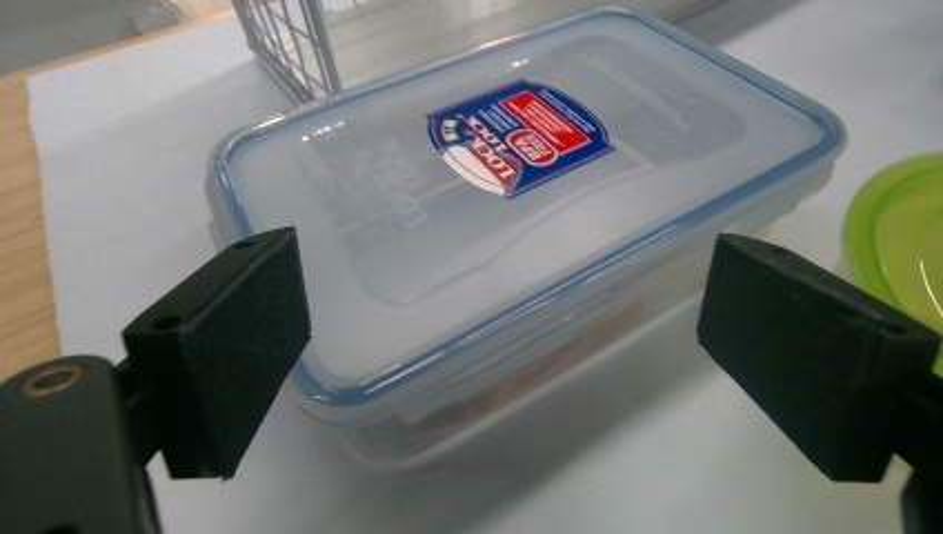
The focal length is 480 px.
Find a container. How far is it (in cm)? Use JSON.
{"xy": [508, 190], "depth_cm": 15.0}
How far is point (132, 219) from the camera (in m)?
0.24
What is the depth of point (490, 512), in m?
0.15
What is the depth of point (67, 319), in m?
0.21
